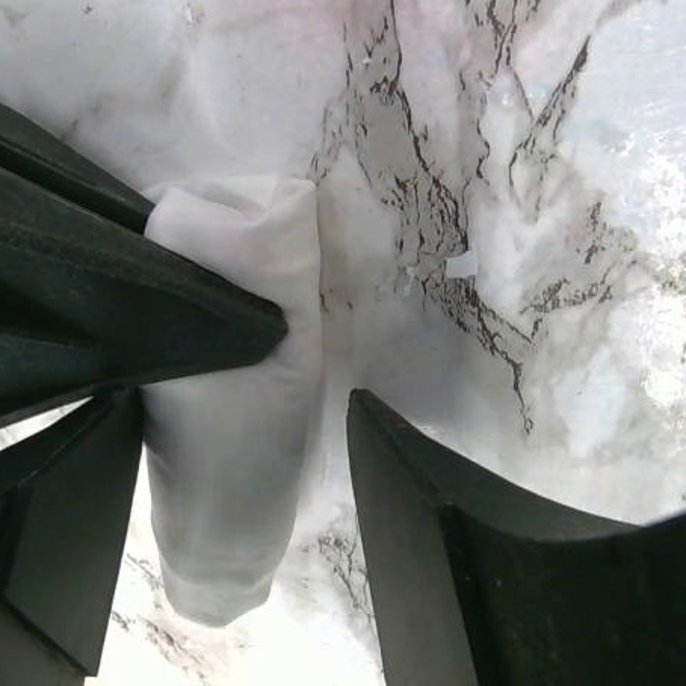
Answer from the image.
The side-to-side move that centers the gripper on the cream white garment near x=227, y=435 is 2mm left.
